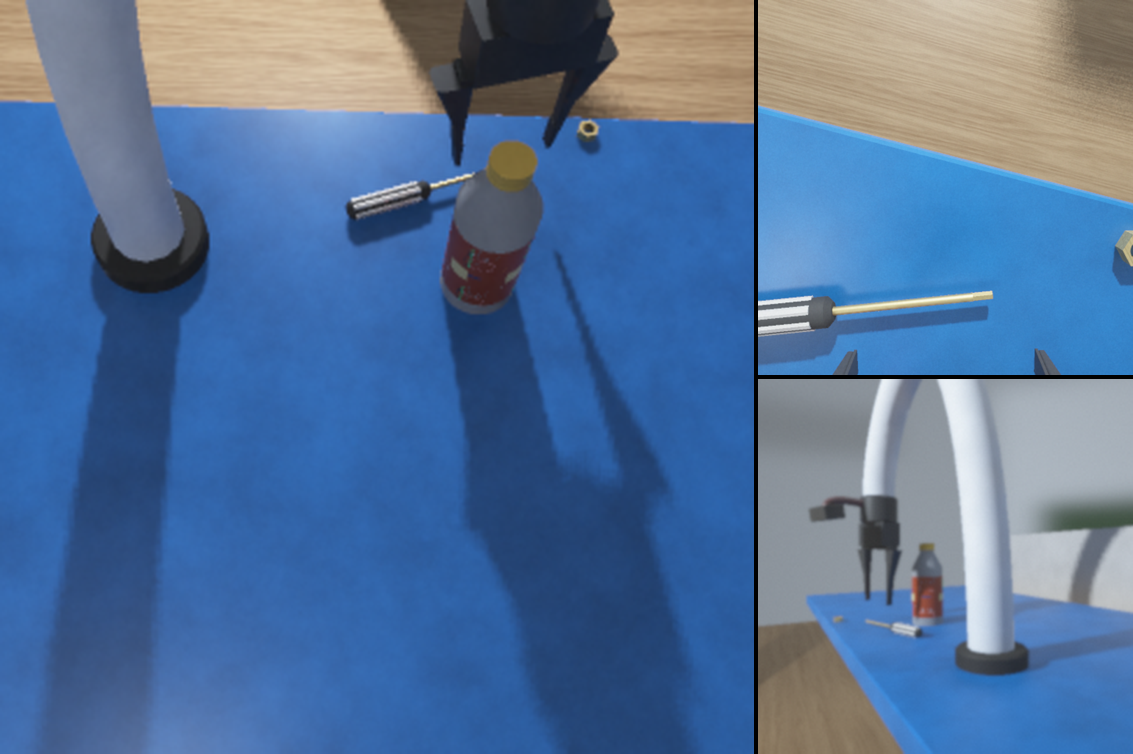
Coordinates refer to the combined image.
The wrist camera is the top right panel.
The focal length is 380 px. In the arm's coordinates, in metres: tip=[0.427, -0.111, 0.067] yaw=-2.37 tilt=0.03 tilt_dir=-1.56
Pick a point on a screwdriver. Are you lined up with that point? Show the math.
Screwdriver: at (792, 314)
Going straight down, the gripper lands at: (943, 310)
Gap right in the picture ≈ -0.073 m
Gap up in the picture ≈ 0.007 m
Picture right, in the arm's axes = (cos(yaw), sin(yaw)) = (cos(-2.37), sin(-2.37)) = (-0.717, -0.697)
Picture up, in the arm's axes = (-sin(yaw), cos(yaw)) = (0.697, -0.717)
Move = gap right × picture right + gap up × picture up = -0.073 × (-0.717, -0.697) + 0.007 × (0.697, -0.717) = (0.057, 0.046) m
New position = tip + move = (0.427, -0.111) + (0.057, 0.046) = (0.484, -0.065) m
Distance to move = √(0.057² + 0.046²) = 0.073 m
Lined up (within 0.02 m)? 0.073 ≥ 0.02, so no
